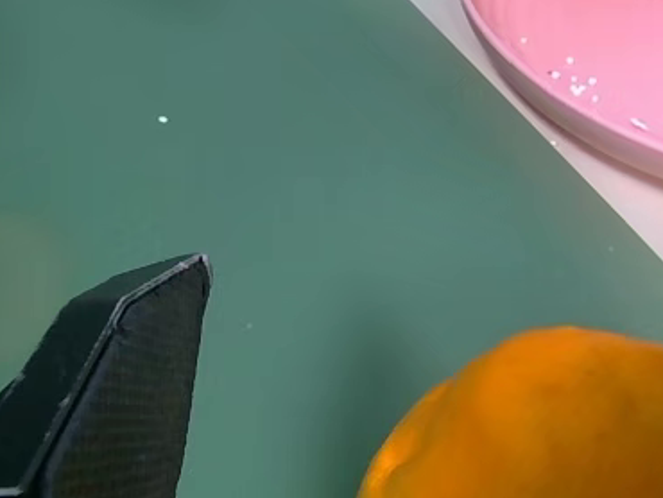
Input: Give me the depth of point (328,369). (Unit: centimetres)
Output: 15.9 cm.
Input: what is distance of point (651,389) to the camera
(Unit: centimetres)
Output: 9.0 cm.
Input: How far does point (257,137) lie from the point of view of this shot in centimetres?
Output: 20.6 cm.
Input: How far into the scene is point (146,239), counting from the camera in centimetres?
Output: 18.4 cm.
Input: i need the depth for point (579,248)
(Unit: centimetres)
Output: 17.9 cm.
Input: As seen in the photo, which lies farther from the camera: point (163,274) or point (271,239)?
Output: Point (271,239).
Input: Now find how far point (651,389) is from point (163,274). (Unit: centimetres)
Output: 6.4 cm.
